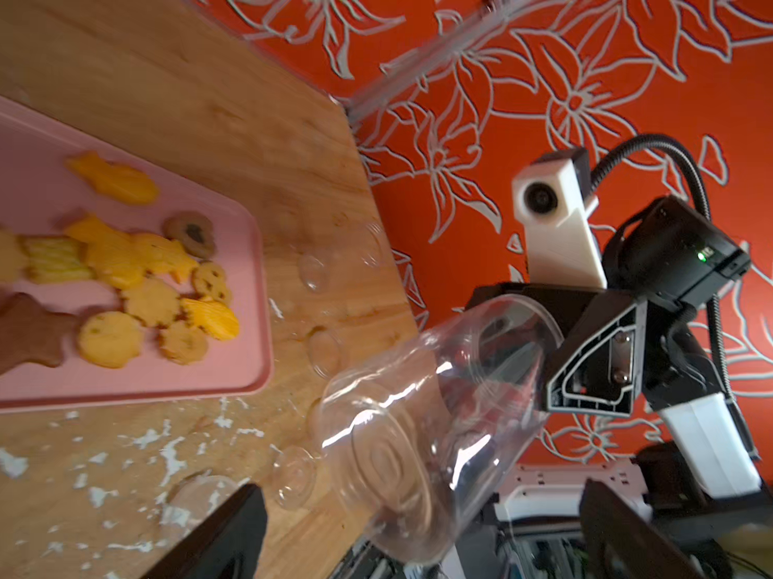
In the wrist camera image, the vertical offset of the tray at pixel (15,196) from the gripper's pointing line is 36 mm up.
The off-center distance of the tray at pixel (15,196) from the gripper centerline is 303 mm left.
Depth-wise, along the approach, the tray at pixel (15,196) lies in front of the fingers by 205 mm.
